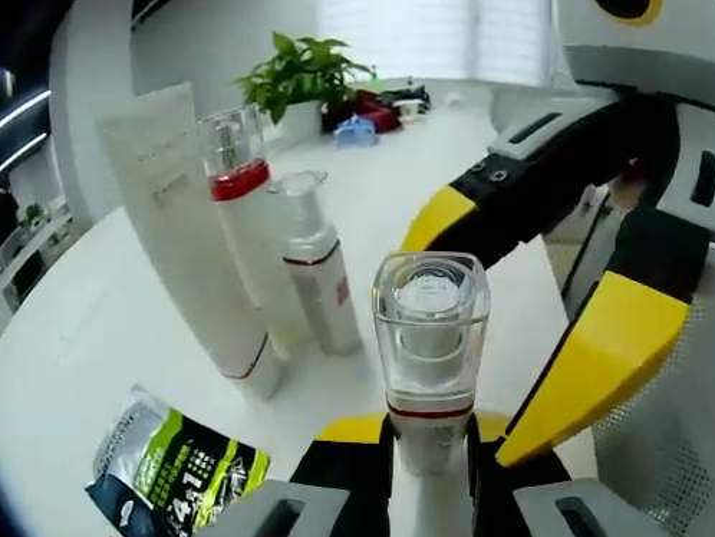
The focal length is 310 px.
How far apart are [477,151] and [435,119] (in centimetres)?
51.6

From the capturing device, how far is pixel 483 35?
1.478 metres

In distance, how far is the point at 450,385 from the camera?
0.078 metres

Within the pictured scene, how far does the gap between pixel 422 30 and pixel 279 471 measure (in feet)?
7.559

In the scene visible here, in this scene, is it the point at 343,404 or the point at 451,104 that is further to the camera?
the point at 451,104

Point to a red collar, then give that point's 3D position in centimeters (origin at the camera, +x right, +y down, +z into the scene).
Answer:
(240, 183), at (-6.6, -4.6, 15.4)

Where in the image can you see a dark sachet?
[174, 475]

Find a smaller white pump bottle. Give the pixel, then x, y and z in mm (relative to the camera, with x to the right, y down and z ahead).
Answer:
(315, 274), at (-23, 3, 162)

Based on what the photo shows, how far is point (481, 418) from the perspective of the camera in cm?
9.0

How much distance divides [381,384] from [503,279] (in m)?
0.148

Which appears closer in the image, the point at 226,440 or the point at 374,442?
the point at 374,442

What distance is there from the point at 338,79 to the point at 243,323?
0.898m

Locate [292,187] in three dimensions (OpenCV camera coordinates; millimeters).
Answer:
(-34, -41, 150)

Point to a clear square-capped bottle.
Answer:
(428, 346)

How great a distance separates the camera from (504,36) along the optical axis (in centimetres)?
142.9

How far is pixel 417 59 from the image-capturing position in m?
1.720

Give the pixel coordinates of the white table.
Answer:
(105, 332)

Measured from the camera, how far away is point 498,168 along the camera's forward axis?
0.320 ft

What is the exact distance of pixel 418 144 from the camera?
688 mm

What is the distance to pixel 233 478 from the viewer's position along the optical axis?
0.138 meters

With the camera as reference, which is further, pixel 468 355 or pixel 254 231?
pixel 254 231

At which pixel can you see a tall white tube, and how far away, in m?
[183, 239], 0.123 m

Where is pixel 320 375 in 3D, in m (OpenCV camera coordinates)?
(-0.027, 0.072, 0.198)
